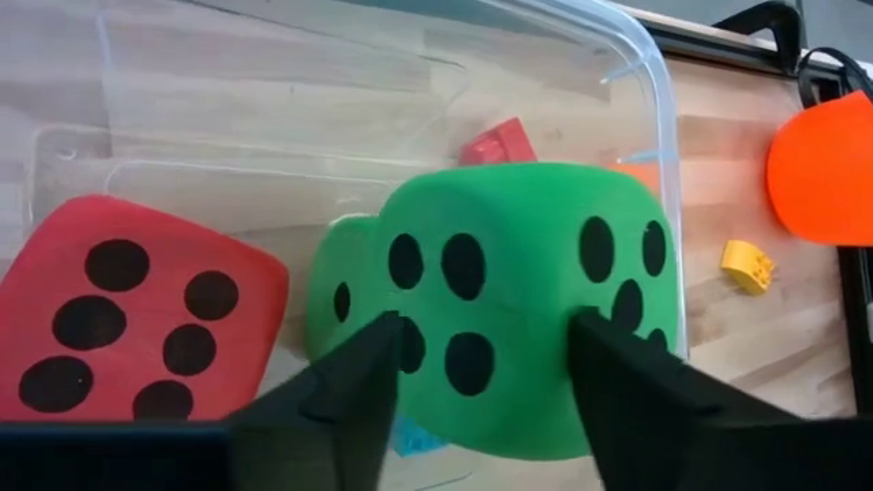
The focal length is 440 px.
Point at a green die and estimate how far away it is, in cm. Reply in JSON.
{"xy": [512, 321], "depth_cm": 10.0}
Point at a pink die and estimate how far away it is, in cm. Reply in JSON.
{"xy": [130, 321], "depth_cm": 14.3}
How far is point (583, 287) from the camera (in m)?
0.102
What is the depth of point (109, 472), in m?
0.036
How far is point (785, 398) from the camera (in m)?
0.477
